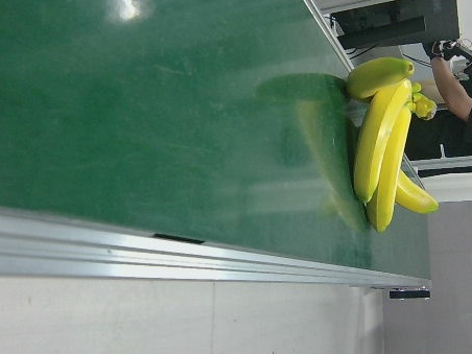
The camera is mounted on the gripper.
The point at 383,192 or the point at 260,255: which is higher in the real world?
point at 383,192

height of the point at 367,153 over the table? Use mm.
21

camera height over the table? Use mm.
137

